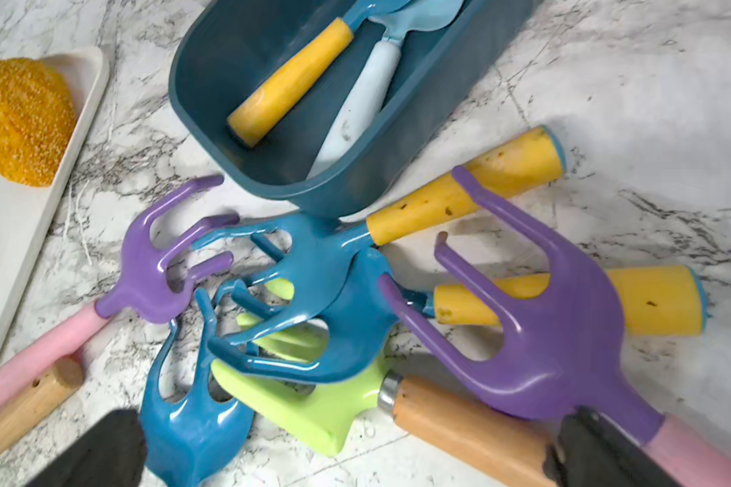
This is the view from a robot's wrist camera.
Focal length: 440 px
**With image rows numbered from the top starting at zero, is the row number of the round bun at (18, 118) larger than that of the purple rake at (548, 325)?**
No

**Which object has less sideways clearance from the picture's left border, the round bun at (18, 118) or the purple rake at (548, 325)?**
The round bun

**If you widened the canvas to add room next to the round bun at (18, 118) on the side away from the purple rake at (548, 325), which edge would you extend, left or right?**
Left

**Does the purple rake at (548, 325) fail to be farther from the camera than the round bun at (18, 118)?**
Yes

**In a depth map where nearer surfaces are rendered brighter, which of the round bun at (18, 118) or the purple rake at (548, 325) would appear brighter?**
The purple rake

